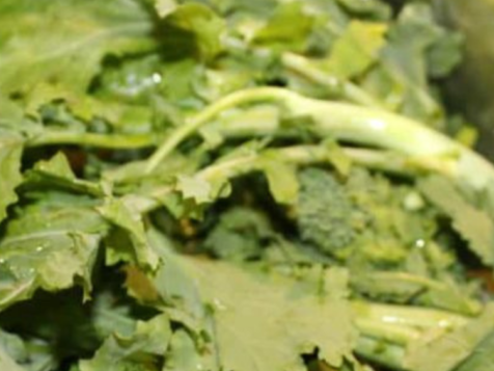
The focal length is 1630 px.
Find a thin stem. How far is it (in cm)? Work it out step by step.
Position in the image: (210, 116)
Endpoints: (146, 162), (273, 86)
Apparent span = sqrt((273 - 146)^2 + (162 - 86)^2) = 148 px
True span ≈ 5.1 cm
Depth = focal length * true span / apparent span = 1630 * 5.1 / 148 = 56.2 cm
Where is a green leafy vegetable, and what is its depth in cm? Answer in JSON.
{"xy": [49, 6], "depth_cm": 59.3}
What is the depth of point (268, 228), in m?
0.580
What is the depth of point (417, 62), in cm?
63.5
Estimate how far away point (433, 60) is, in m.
0.646
